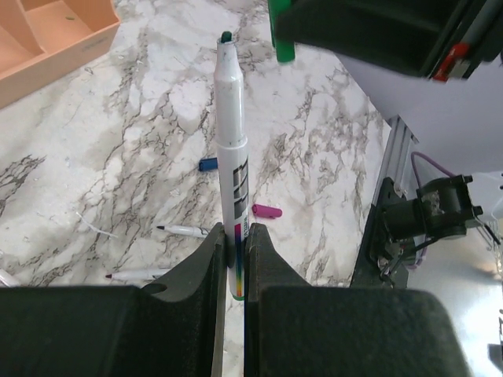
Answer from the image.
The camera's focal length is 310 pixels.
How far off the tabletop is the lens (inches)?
11.1
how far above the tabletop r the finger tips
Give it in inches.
6.4
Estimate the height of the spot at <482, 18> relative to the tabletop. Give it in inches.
10.5
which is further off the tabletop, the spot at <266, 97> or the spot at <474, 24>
spot at <474, 24>
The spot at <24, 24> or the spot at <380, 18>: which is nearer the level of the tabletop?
spot at <24, 24>
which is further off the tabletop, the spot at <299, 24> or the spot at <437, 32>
spot at <437, 32>
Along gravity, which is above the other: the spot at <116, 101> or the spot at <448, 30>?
spot at <448, 30>
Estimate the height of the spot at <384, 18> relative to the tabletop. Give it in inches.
9.3
